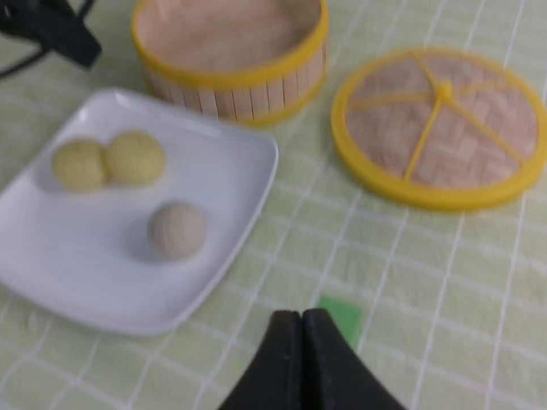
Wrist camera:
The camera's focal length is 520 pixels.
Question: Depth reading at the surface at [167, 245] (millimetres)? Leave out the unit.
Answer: 437

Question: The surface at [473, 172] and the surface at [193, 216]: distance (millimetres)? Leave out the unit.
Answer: 261

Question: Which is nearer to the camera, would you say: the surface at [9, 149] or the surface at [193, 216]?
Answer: surface at [193, 216]

